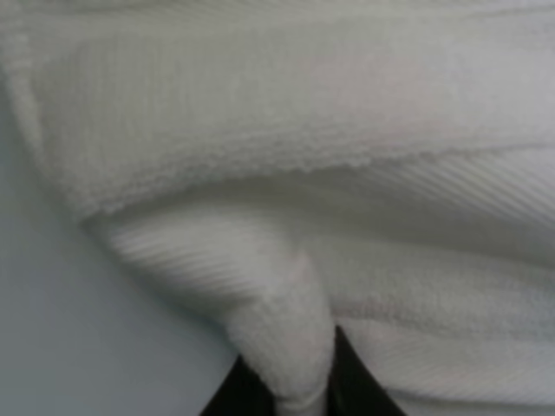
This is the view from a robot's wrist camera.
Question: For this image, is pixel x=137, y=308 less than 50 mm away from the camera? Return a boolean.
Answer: False

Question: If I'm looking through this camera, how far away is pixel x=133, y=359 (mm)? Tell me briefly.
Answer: Pixel x=133, y=359 sits about 121 mm away.

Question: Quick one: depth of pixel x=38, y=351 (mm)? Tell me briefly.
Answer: Estimated at 122 mm.

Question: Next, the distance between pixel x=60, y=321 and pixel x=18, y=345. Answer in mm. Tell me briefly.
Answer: About 13 mm.

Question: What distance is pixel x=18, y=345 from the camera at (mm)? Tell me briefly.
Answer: Around 121 mm.

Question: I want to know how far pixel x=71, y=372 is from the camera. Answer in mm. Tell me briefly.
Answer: It's 124 mm away.

